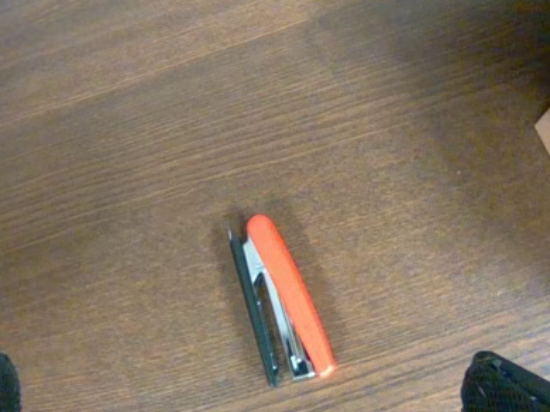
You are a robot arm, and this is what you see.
| lateral correction for the orange stapler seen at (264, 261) | Right |
| fingertips to the orange stapler along approach axis | 166 mm |
